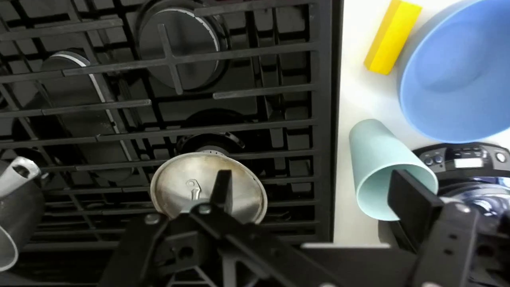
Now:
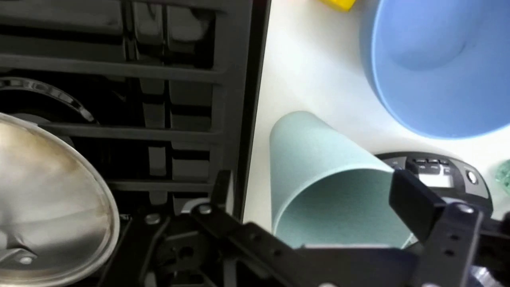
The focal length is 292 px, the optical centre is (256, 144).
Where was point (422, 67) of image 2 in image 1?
[448, 91]
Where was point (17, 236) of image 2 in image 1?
hidden
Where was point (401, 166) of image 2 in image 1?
[442, 155]
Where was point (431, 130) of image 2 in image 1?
[450, 136]
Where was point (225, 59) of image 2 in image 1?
[317, 113]
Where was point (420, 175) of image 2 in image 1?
[456, 160]
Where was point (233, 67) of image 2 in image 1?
[322, 116]
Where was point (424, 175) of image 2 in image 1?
[459, 160]
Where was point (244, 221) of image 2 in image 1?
[335, 195]
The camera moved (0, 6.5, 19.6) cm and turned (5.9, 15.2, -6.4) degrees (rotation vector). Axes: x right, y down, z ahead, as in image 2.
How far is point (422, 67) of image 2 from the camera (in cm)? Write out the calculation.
In image 1: (448, 91)
Lens distortion: small
Corrected for the turn = (448, 91) rotated by (-5.9, -15.2, 6.4) degrees = (353, 141)
Disparity in y = 141 - 67 = 74 px
Pixels from centre = 141 - 144 = -3 px
Depth = (focal length * move down - pixels from centre * move ahead) / disparity = (292 * 6.5 - (-3) * 19.6) / 74 = (1898 - (-58.8)) / 74 = 1956.8 / 74 = 26.4 cm
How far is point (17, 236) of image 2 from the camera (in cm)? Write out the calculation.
In image 1: hidden, so can't triangulate
Depth ≈ 25.2 cm
